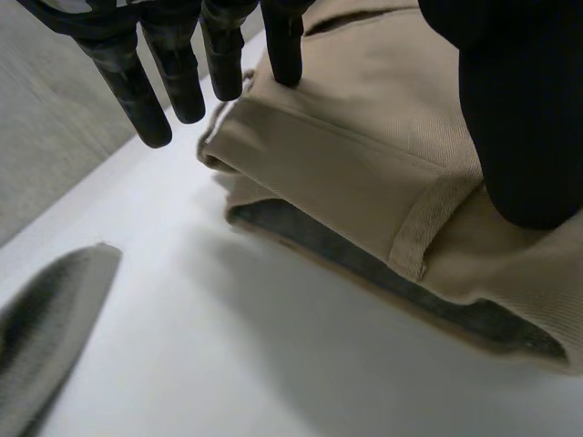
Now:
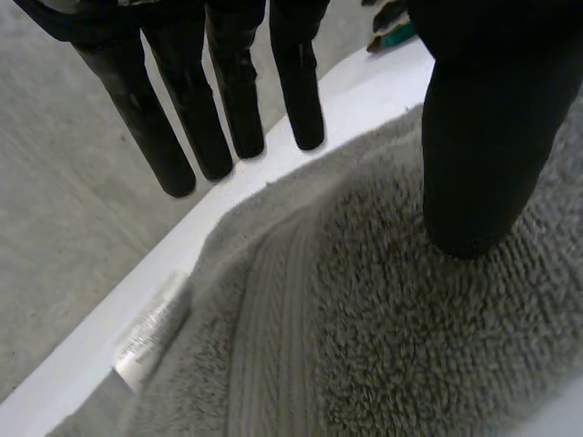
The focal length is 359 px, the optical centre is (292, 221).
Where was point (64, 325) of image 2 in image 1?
[24, 216]
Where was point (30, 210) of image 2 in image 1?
out of view
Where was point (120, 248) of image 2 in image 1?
[80, 149]
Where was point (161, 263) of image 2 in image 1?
[113, 173]
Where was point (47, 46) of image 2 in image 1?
out of view
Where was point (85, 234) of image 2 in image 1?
[43, 132]
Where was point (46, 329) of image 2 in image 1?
[6, 217]
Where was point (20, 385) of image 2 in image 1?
out of view
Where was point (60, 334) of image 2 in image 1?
[20, 223]
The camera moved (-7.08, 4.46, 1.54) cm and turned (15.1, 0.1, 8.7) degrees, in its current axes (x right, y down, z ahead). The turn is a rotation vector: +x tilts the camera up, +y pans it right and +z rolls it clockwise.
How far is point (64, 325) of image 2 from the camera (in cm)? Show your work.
In image 1: (24, 216)
Lens distortion: small
Corrected for the turn = (24, 216) rotated by (-15.1, -0.1, -8.7) degrees = (20, 356)
Parallax in x = 20 - 64 = -44 px
Pixels from centre = 20 - 292 = -272 px
Depth = (focal length * move right - pixels from centre * move ahead) / parallax = (359 * (-7.08) - (-272) * 1.54) / (-44) = (-2541.72 - (-418.88)) / (-44) = -2122.84 / (-44) = 48.2 cm
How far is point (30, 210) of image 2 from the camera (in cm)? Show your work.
In image 1: out of view, so can't triangulate
Depth by eye ≈ 46.4 cm
